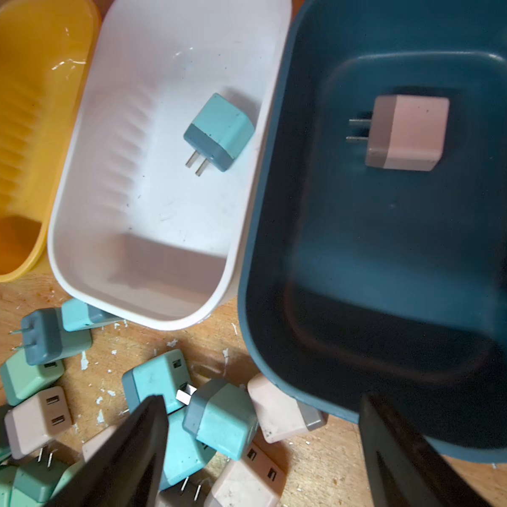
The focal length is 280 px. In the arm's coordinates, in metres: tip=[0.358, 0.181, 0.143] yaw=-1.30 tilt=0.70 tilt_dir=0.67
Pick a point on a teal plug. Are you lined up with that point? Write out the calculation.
Teal plug: pixel (219, 132)
Going straight down, the gripper lands at: (314, 352)
Error right in the image ≈ -0.069 m
Error up in the image ≈ 0.158 m
Image right, in the arm's axes = (cos(yaw), sin(yaw)) = (cos(-1.30), sin(-1.30)) = (0.267, -0.964)
Image up, in the arm's axes = (-sin(yaw), cos(yaw)) = (0.964, 0.267)
Move = error right × image right + error up × image up = -0.069 × (0.267, -0.964) + 0.158 × (0.964, 0.267) = (0.134, 0.109) m
New position = tip + move = (0.358, 0.181) + (0.134, 0.109) = (0.492, 0.290) m
Distance to move = √(0.134² + 0.109²) = 0.173 m
Lined up (within 0.02 m)? 0.173 ≥ 0.02, so no
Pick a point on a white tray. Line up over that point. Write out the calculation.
White tray: pixel (146, 231)
Going straight down, the gripper lands at: (314, 352)
Error right in the image ≈ -0.160 m
Error up in the image ≈ 0.094 m
Image right, in the arm's axes = (cos(yaw), sin(yaw)) = (cos(-1.30), sin(-1.30)) = (0.267, -0.964)
Image up, in the arm's axes = (-sin(yaw), cos(yaw)) = (0.964, 0.267)
Move = error right × image right + error up × image up = -0.160 × (0.267, -0.964) + 0.094 × (0.964, 0.267) = (0.048, 0.179) m
New position = tip + move = (0.358, 0.181) + (0.048, 0.179) = (0.406, 0.360) m
Distance to move = √(0.048² + 0.179²) = 0.185 m
Lined up before moving (within 0.02 m)? 0.185 ≥ 0.02, so no
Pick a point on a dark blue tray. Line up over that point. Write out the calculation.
Dark blue tray: pixel (425, 287)
Going straight down, the gripper lands at: (314, 352)
Error right in the image ≈ 0.075 m
Error up in the image ≈ 0.042 m
Image right, in the arm's axes = (cos(yaw), sin(yaw)) = (cos(-1.30), sin(-1.30)) = (0.267, -0.964)
Image up, in the arm's axes = (-sin(yaw), cos(yaw)) = (0.964, 0.267)
Move = error right × image right + error up × image up = 0.075 × (0.267, -0.964) + 0.042 × (0.964, 0.267) = (0.061, -0.061) m
New position = tip + move = (0.358, 0.181) + (0.061, -0.061) = (0.419, 0.120) m
Distance to move = √(0.061² + (-0.061)²) = 0.086 m
Lined up before moving (within 0.02 m)? 0.086 ≥ 0.02, so no
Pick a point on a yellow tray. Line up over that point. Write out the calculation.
Yellow tray: pixel (19, 101)
Going straight down, the gripper lands at: (314, 352)
Error right in the image ≈ -0.325 m
Error up in the image ≈ 0.241 m
Image right, in the arm's axes = (cos(yaw), sin(yaw)) = (cos(-1.30), sin(-1.30)) = (0.267, -0.964)
Image up, in the arm's axes = (-sin(yaw), cos(yaw)) = (0.964, 0.267)
Move = error right × image right + error up × image up = -0.325 × (0.267, -0.964) + 0.241 × (0.964, 0.267) = (0.146, 0.378) m
New position = tip + move = (0.358, 0.181) + (0.146, 0.378) = (0.504, 0.559) m
Distance to move = √(0.146² + 0.378²) = 0.405 m
Lined up before moving (within 0.02 m)? 0.405 ≥ 0.02, so no
